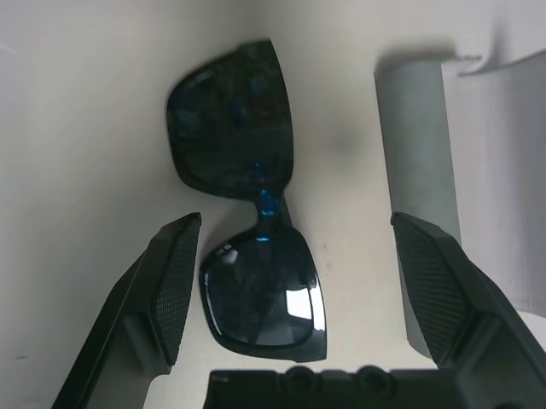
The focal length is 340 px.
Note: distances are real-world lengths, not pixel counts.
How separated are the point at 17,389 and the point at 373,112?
0.216m

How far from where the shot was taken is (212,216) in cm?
16.4

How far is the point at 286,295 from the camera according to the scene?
15.7cm

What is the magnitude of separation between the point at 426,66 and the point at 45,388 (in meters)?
0.231

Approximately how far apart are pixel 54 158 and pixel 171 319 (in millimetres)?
94

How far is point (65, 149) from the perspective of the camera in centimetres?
14.4

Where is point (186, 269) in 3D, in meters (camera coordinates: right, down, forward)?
(-0.027, 0.022, 0.112)

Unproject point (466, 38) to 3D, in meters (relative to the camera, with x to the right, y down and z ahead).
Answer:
(0.124, -0.103, 0.207)

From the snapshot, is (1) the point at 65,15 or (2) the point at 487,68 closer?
(1) the point at 65,15

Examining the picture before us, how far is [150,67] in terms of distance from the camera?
0.503 ft

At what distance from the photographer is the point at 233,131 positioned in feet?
0.505

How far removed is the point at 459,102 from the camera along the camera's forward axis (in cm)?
20.8

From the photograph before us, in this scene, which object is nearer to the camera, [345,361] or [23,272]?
[23,272]

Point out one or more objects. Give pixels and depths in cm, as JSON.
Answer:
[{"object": "black sunglasses", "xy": [248, 197], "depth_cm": 15.6}]

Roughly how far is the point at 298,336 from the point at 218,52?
0.141 m

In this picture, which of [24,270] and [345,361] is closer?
[24,270]

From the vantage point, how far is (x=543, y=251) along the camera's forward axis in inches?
7.77

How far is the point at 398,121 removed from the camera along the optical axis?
0.181 m
